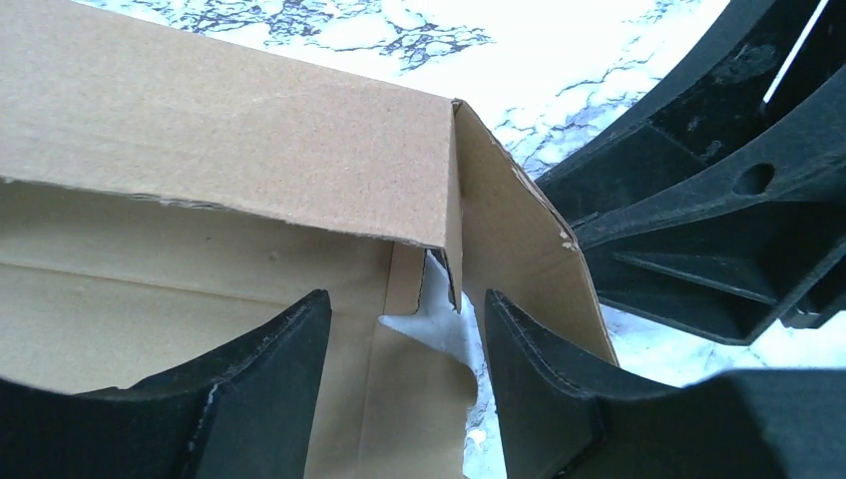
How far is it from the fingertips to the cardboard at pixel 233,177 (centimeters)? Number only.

7.2

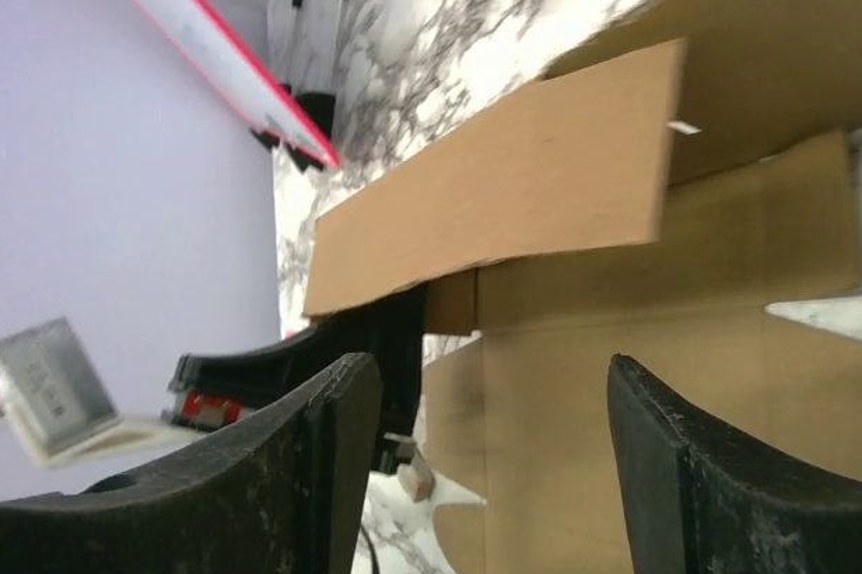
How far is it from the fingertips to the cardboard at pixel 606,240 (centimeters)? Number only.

4.6

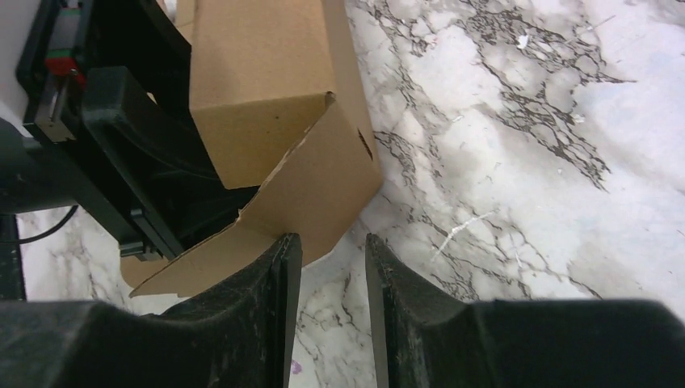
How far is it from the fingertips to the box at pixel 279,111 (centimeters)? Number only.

5.8

